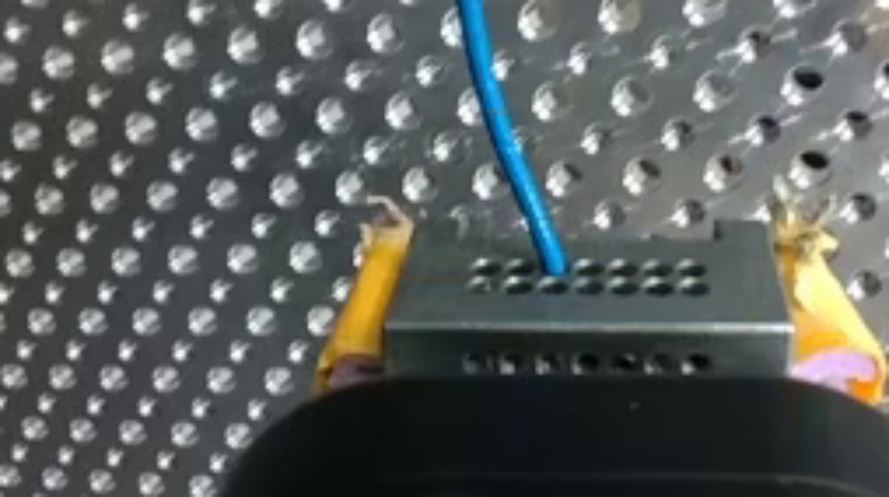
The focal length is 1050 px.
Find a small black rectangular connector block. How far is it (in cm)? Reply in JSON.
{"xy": [666, 306], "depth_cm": 10.9}
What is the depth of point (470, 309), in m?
0.108
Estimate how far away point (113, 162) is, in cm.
29.9
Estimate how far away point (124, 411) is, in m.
0.336
